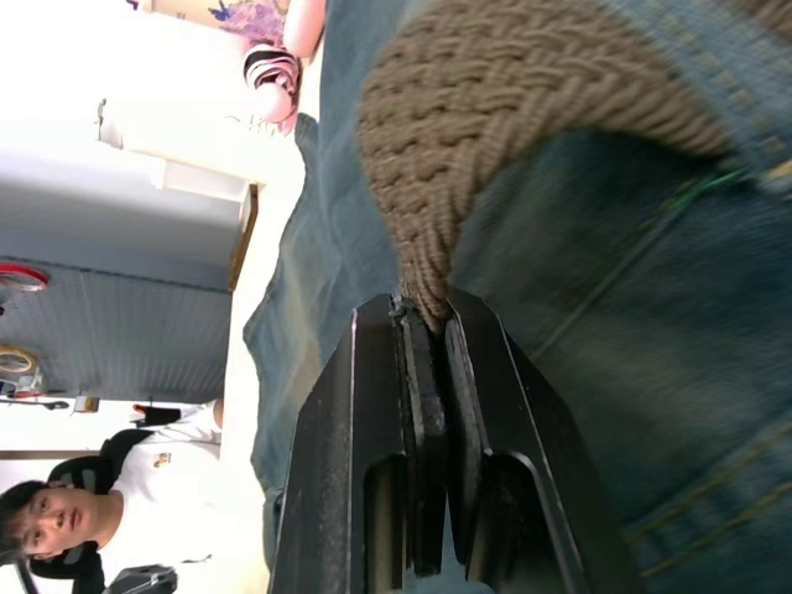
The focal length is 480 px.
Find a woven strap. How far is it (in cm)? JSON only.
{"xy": [483, 79], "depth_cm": 7.1}
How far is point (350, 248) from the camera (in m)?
0.244
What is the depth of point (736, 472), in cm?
7.7
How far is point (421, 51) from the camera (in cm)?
7.7
